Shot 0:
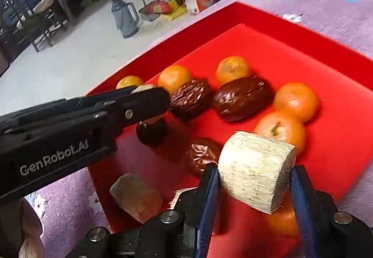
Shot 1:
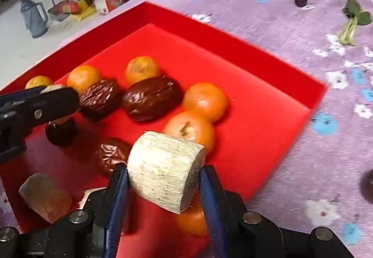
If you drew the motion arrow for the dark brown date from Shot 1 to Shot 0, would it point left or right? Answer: Right
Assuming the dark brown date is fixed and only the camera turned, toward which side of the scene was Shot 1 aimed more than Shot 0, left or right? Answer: Right
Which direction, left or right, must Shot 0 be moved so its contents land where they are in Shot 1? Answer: Left
